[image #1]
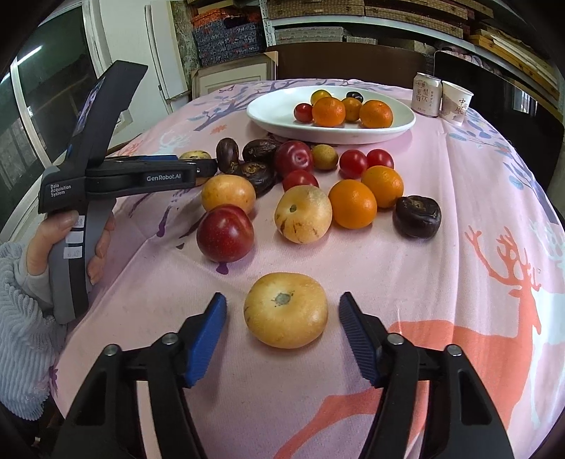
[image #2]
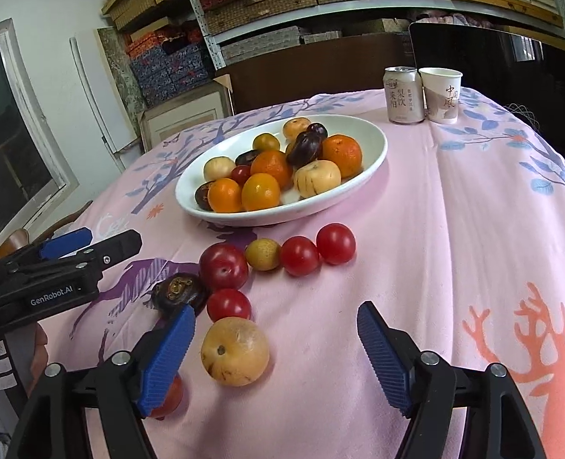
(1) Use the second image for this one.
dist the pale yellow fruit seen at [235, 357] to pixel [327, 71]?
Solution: About 118.4 cm apart.
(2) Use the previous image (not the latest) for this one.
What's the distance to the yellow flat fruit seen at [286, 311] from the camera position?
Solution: The camera is 9.8 cm from the yellow flat fruit seen at [286, 311].
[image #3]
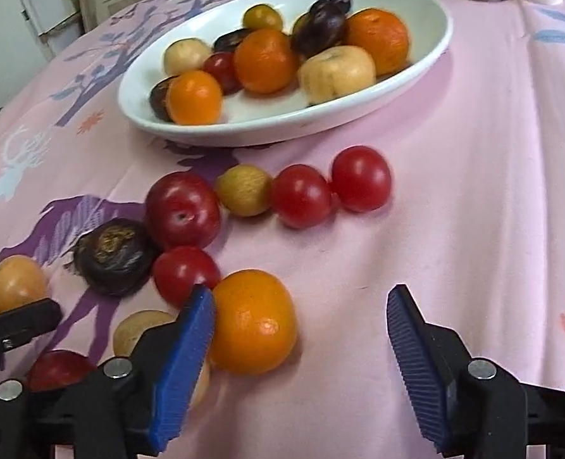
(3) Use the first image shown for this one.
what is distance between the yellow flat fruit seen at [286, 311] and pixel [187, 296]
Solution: I'd say 8.1 cm.
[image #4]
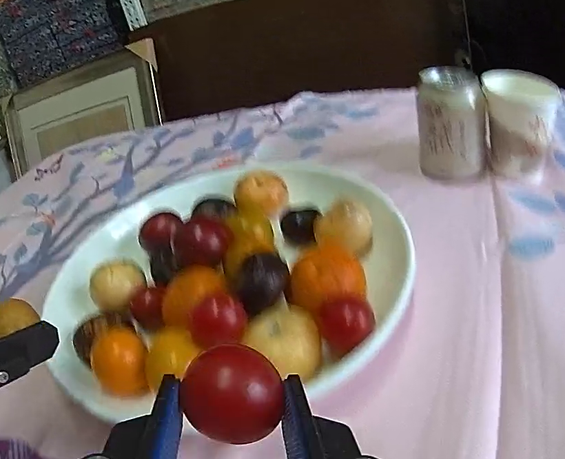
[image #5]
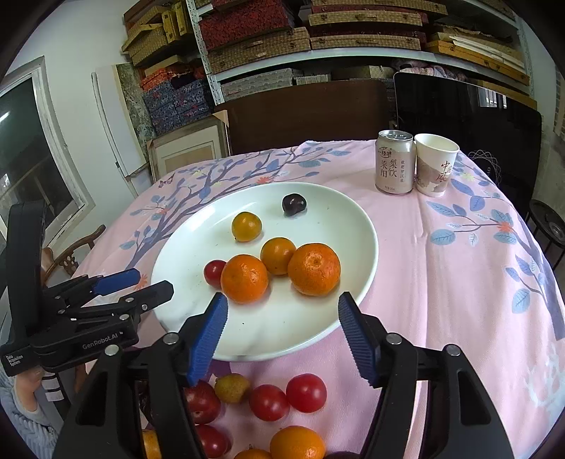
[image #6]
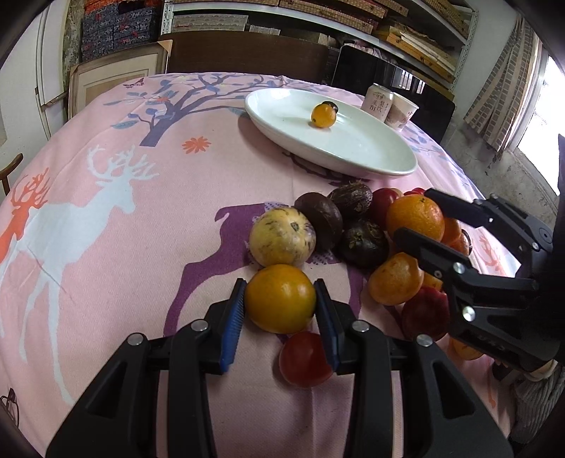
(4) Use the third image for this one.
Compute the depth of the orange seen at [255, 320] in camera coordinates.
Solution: Looks like 12.4 cm.
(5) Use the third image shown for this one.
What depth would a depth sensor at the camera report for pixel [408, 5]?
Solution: 27.4 cm from the camera.
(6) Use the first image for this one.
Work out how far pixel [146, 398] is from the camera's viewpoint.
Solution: I'd estimate 9.1 cm.
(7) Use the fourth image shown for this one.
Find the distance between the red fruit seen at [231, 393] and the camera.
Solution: That's 10.9 cm.
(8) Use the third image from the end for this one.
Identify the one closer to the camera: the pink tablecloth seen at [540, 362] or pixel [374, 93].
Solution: I'd say the pink tablecloth seen at [540, 362].
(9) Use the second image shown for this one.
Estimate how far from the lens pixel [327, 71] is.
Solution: Estimated at 100.0 cm.
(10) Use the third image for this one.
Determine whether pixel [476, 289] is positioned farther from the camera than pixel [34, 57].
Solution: Nope
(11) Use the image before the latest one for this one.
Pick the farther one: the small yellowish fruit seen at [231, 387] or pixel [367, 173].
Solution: It's pixel [367, 173].
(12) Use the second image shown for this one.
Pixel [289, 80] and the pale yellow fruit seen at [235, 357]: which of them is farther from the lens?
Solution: I think pixel [289, 80].
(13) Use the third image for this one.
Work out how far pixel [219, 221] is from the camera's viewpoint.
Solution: Pixel [219, 221] sits about 18.3 cm away.
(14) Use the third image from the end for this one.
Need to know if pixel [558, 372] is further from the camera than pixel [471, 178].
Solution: Nope
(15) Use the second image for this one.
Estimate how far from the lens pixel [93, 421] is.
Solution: 12.1 cm or so.
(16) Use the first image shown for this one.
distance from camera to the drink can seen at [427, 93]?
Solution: Approximately 28.4 cm.
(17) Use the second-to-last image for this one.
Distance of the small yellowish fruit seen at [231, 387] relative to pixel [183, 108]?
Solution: ~149.8 cm
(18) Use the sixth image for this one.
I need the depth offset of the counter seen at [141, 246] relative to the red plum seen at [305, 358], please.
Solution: Around 4.0 cm deeper.
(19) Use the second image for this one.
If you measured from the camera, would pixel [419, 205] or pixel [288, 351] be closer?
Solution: I'd say pixel [288, 351].
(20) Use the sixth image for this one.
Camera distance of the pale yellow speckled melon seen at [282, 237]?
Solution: Approximately 11.8 cm.
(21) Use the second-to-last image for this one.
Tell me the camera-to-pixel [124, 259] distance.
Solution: Pixel [124, 259] sits about 32.7 cm away.
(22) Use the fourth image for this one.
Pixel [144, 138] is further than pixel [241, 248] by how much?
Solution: 33.5 cm more distance.
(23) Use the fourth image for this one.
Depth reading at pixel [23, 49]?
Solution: Looks like 127.7 cm.
